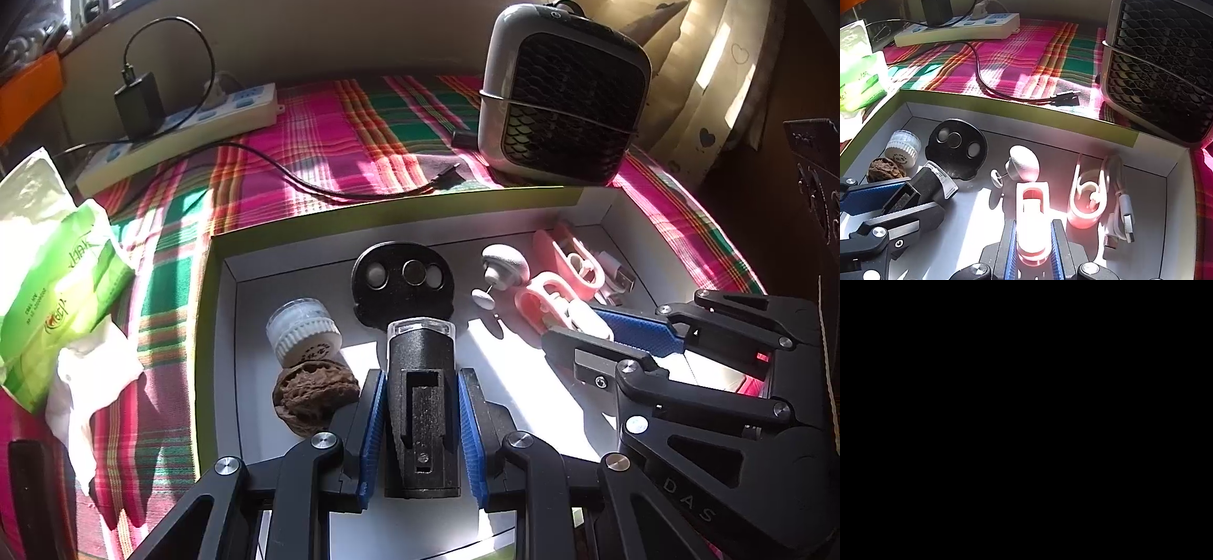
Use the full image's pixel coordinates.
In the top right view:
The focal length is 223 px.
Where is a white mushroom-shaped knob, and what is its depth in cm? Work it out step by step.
Position in the image: (1023, 162)
Opposite edges: (1010, 148), (1016, 181)
Apparent span = √((1016 − 1010)² + (181 − 148)²) = 34 px
Physical span ≈ 2.0 cm
Distance from the camera = focal length × physical span / apparent span = 223 × 2.0 / 34 = 13.1 cm
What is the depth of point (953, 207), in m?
0.14
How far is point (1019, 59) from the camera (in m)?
0.26
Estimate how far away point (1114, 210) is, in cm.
13.5
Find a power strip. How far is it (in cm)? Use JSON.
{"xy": [959, 28], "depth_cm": 30.3}
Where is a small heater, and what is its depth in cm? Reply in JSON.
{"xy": [1177, 57], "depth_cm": 11.3}
